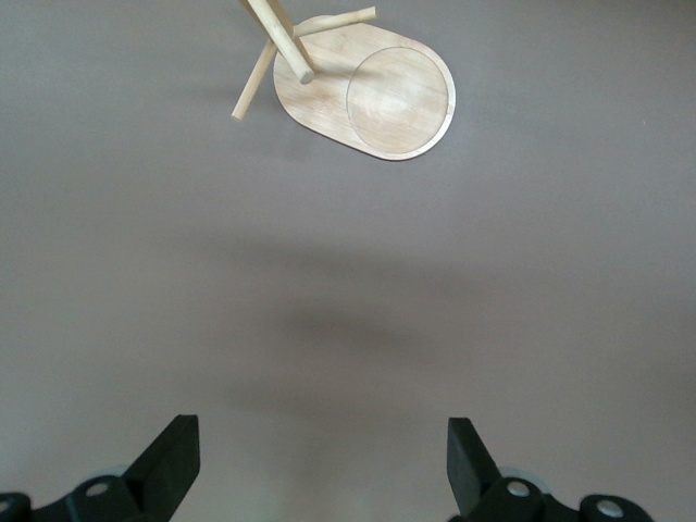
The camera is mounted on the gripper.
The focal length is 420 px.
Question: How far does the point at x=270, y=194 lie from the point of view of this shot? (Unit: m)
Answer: 0.530 meters

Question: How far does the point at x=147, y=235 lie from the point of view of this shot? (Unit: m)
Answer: 0.551 meters

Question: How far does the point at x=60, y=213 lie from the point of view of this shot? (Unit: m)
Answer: 0.551 meters

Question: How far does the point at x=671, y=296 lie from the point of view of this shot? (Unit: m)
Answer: 0.527 meters

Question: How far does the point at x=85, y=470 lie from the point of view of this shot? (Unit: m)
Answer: 0.637 meters

